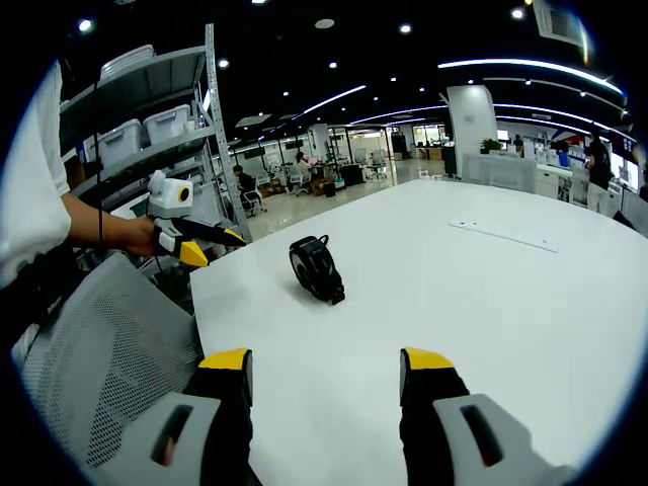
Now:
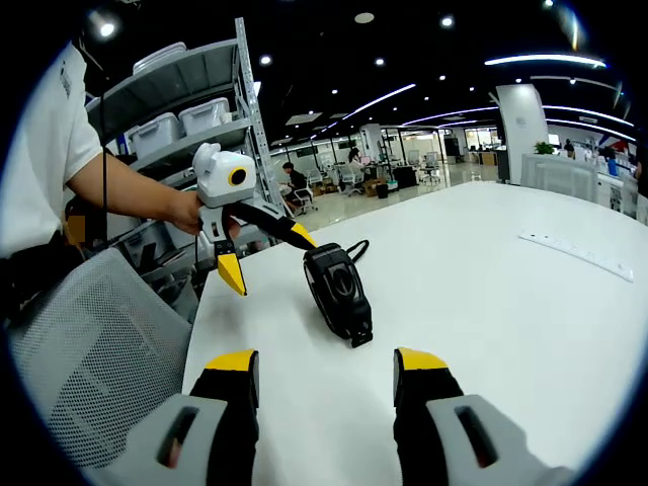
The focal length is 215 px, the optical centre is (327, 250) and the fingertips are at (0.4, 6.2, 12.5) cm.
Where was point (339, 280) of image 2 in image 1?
[321, 259]
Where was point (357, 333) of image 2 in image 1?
[334, 294]
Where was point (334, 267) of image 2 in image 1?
[316, 251]
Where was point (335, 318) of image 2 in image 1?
[319, 285]
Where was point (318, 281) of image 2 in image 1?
[305, 262]
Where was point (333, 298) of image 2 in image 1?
[317, 271]
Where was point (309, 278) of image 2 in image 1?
[295, 263]
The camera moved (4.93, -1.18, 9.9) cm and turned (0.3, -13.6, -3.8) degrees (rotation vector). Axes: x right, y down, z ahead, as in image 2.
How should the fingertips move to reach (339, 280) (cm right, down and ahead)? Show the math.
In image 1: (321, 259)
Lens distortion: small
Corrected for the turn = (321, 259) rotated by (-0.3, 13.6, 3.8) degrees = (372, 262)
Shift in x = 372 - 339 = 33 px
Pixels from centre = 372 - 327 = 45 px
Depth = (focal length × move right - pixels from centre × move ahead) / shift = (215 × 4.93 - 45 × 9.9) / 33 = (1059.95 - 445.5) / 33 = 614.45 / 33 = 18.6 cm
Right of the camera = (x - centre x) × depth / focal length = (339 - 327) × 18.6 / 215 = 1.0 cm
Down from the camera = (y - centre y) × depth / focal length = (280 - 250) × 18.6 / 215 = 2.6 cm
From the fingertips = (right, down, depth) - fingertips = (1.0, 2.6, 18.6) - (0.4, 6.2, 12.5) = (0.6, -3.6, 6.1) cm
Would the fingertips close on that exact spot? no
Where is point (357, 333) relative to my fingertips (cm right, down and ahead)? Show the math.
In image 1: (334, 294)
Lens distortion: too large to triangulate
Depth by eye ≈ 19.5 cm
Right of the camera ≈ 3.0 cm
Down from the camera ≈ 8.0 cm
From the fingertips = (right, down, depth) - fingertips = (3.0, 8.0, 19.5) - (0.4, 6.2, 12.5) = (2.6, 1.8, 7.0) cm
Would the fingertips close on that exact spot? no
